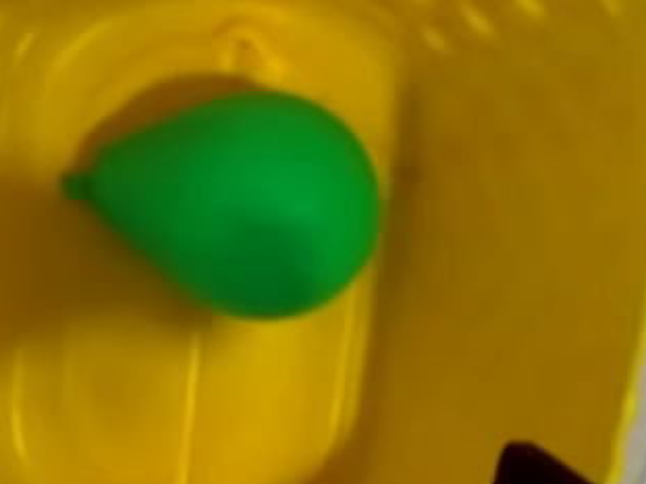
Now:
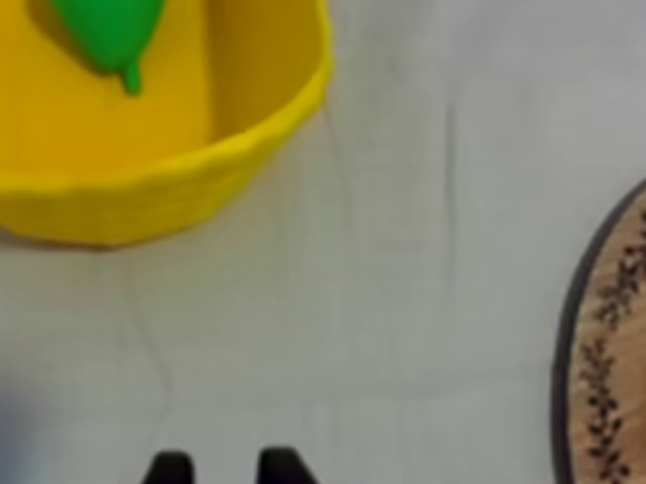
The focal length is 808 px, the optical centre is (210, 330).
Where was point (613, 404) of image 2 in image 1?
out of view
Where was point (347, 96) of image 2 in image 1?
hidden
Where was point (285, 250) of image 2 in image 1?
out of view
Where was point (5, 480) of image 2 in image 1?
out of view
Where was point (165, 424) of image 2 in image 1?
out of view
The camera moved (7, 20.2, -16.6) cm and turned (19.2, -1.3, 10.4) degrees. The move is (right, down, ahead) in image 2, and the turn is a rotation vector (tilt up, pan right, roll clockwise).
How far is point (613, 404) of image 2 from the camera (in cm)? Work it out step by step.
Same point in image 1: out of view, so can't triangulate
Estimated depth ≈ 38.7 cm
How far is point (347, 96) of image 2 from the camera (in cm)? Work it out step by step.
Same point in image 1: hidden, so can't triangulate
Estimated depth ≈ 43.5 cm
